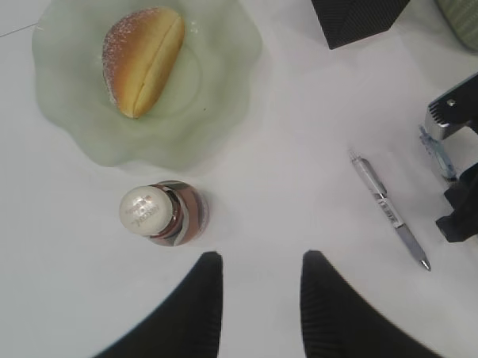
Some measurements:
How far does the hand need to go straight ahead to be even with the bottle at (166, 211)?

roughly 5.0 inches

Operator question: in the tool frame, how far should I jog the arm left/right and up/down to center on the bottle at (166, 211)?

left: 2.3 inches, down: 1.5 inches

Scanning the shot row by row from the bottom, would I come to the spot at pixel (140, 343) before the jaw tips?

yes

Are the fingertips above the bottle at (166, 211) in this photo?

no

